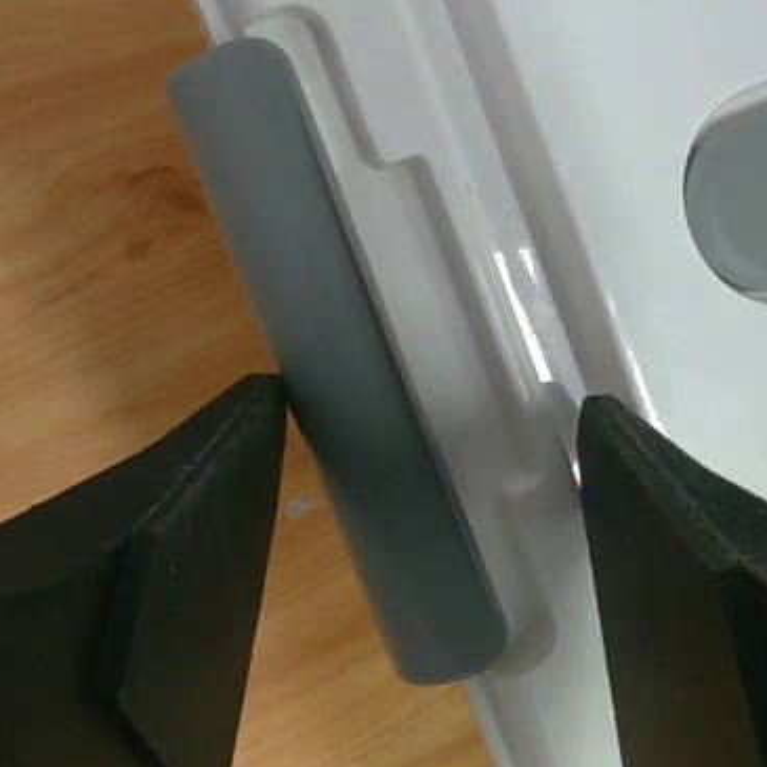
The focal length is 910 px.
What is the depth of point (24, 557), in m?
0.07
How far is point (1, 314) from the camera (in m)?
0.27
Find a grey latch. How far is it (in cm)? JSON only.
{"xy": [236, 89], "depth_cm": 13.6}
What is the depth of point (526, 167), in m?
0.14
